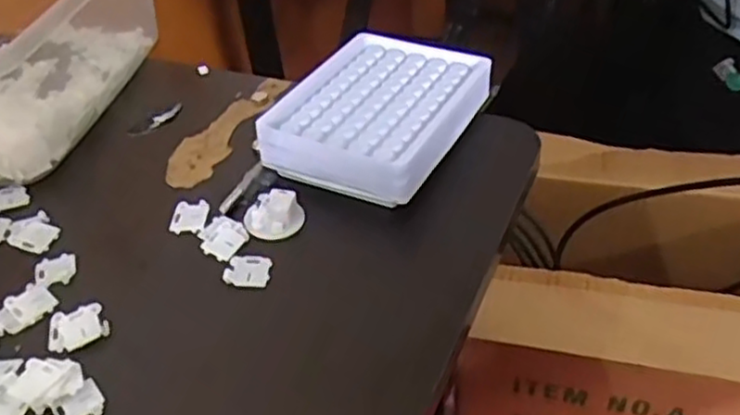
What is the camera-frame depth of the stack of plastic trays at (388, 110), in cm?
44.4
